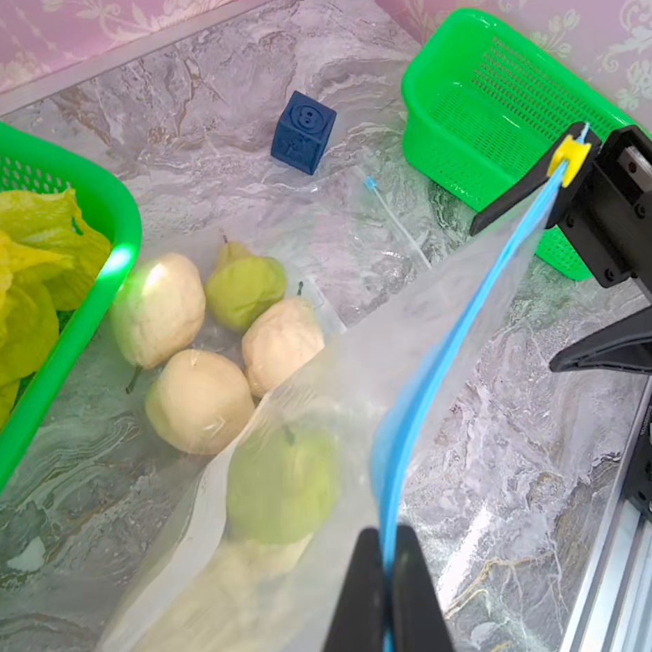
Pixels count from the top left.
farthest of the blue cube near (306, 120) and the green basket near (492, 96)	green basket
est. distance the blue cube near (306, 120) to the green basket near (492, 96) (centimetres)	34
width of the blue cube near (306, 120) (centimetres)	6
